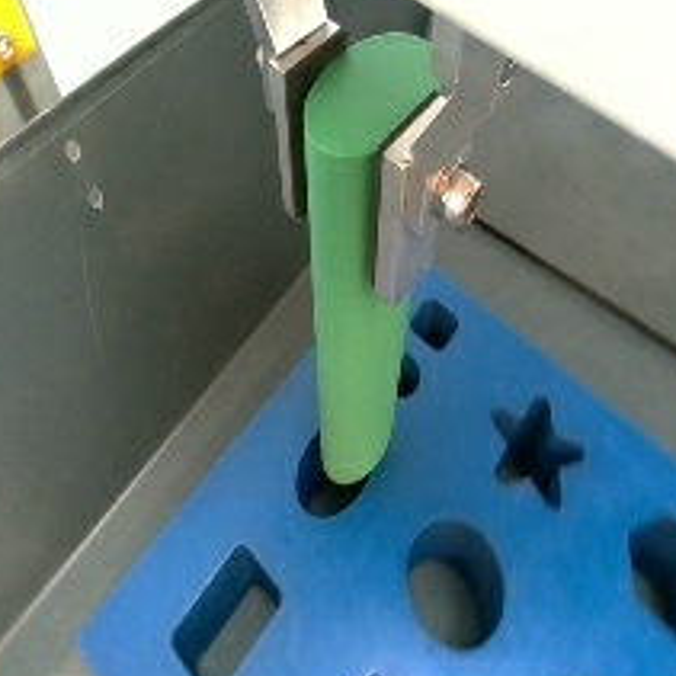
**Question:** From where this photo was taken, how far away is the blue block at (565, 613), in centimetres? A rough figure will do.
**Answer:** Around 22 centimetres

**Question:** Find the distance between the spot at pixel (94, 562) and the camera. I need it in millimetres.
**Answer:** Around 275 millimetres

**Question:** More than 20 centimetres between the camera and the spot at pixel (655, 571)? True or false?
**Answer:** True

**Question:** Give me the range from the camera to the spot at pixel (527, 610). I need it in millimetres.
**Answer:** Around 217 millimetres

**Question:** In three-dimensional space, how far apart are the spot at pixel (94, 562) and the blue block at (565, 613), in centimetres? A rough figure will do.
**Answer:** Around 24 centimetres

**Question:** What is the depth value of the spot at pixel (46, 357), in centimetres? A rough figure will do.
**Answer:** Around 24 centimetres

